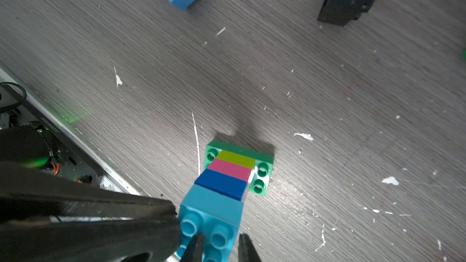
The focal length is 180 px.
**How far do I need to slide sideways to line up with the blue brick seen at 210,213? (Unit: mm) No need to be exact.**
7 to the left

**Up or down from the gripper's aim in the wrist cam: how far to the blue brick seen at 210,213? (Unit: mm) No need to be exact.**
14 up

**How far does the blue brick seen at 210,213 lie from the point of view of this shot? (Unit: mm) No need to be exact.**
93

